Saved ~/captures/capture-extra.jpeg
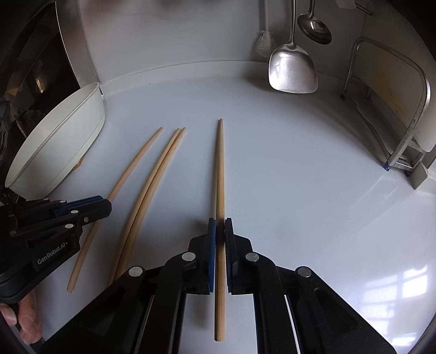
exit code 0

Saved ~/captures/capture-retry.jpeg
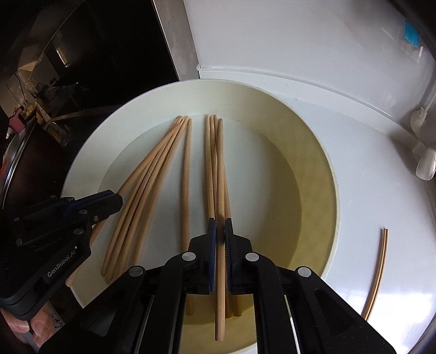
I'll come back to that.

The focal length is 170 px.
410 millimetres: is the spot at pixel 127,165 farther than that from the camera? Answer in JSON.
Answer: {"result": false}
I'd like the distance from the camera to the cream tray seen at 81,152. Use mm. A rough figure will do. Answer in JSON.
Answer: {"result_mm": 161}
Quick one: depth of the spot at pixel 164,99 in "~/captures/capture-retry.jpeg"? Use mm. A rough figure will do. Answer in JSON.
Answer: {"result_mm": 197}
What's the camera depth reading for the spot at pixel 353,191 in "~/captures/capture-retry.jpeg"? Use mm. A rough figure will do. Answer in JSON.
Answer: {"result_mm": 177}
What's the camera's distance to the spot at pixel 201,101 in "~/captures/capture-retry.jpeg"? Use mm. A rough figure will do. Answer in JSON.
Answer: {"result_mm": 202}
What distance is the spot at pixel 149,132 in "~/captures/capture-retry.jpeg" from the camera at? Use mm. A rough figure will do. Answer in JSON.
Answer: {"result_mm": 225}
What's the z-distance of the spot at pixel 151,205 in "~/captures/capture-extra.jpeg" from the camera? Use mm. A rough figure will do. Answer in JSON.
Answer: {"result_mm": 151}
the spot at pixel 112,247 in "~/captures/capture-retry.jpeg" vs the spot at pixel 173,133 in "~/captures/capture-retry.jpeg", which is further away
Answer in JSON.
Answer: {"result": "spot at pixel 173,133 in \"~/captures/capture-retry.jpeg\""}
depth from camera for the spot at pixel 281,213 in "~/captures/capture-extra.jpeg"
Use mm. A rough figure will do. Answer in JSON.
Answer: {"result_mm": 137}
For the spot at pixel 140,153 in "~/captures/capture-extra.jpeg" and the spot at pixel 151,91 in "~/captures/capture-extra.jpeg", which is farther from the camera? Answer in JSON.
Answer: {"result": "spot at pixel 151,91 in \"~/captures/capture-extra.jpeg\""}
